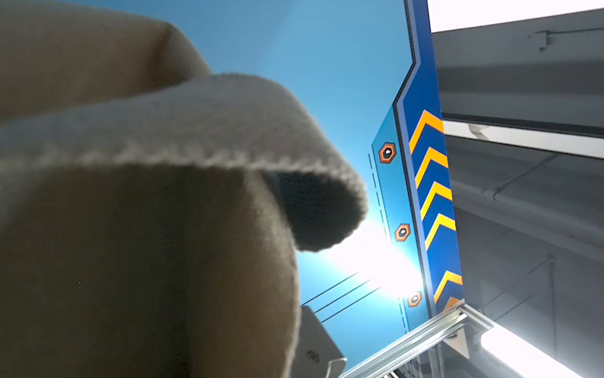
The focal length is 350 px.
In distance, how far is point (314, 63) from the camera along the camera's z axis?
687 mm

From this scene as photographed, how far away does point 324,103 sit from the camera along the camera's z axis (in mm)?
719

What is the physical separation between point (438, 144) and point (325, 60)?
1.131 feet

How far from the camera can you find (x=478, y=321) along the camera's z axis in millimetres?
1015

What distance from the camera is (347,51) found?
2.344 feet

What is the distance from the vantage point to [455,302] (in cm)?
107.0

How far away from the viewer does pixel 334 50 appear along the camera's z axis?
701mm

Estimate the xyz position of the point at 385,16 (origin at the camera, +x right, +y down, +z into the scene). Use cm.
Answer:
(14.7, -30.7, 73.5)

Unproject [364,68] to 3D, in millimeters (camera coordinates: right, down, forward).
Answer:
(111, -220, 742)

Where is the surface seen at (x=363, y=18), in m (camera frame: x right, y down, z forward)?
(0.105, -0.299, 0.712)

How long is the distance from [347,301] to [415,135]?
387 mm

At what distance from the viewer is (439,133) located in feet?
2.89

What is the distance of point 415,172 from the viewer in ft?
2.88

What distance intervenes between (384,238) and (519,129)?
1.45 metres

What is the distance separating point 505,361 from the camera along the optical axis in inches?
36.23
